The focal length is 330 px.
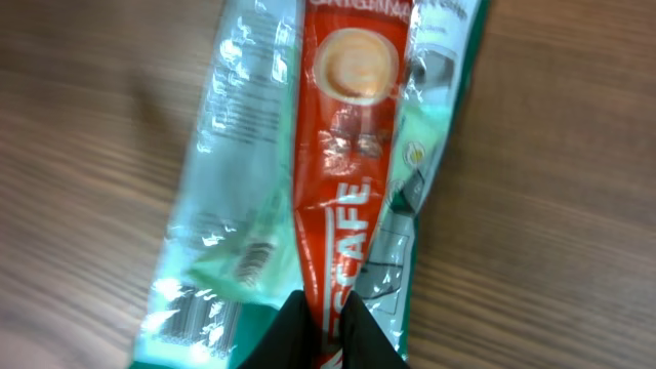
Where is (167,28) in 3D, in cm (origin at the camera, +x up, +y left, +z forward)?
(9.2, 9.3, 19.5)

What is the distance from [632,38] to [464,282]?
0.483ft

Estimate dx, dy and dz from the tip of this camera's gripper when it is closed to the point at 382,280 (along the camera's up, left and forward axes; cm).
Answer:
(-1.1, -2.7, 6.1)

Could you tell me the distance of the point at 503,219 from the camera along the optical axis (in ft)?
0.547

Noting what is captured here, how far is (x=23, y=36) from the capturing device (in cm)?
20.8

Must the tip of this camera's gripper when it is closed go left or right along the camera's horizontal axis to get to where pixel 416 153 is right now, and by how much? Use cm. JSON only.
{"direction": "right", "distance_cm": 4.1}

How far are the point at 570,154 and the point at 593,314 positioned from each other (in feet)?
0.258

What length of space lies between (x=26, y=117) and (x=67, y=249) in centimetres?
8.7

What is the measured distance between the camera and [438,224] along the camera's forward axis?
171 mm

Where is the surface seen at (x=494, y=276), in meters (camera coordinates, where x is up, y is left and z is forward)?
(-0.046, -0.085, 0.166)

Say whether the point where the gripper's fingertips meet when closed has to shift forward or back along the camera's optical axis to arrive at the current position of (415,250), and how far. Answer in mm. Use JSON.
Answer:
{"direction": "forward", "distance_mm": 66}

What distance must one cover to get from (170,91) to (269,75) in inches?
2.52

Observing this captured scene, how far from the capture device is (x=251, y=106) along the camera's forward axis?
0.562 ft

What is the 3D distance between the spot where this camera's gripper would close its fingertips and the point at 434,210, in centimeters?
9.7

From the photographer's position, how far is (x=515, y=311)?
16.4 cm

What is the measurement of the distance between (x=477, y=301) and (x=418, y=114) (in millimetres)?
98

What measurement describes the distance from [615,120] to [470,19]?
8.7 centimetres

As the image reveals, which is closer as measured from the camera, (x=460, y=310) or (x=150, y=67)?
(x=460, y=310)

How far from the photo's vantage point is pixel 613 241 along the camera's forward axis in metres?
0.160

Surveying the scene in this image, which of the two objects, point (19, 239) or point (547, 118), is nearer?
point (547, 118)

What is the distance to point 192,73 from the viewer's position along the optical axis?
19.1cm

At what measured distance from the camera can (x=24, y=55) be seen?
0.207 m

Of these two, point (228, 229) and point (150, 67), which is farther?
point (150, 67)

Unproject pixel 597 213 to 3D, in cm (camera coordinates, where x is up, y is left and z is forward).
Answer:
(-1.5, -13.4, 16.2)

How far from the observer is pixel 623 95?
0.163m
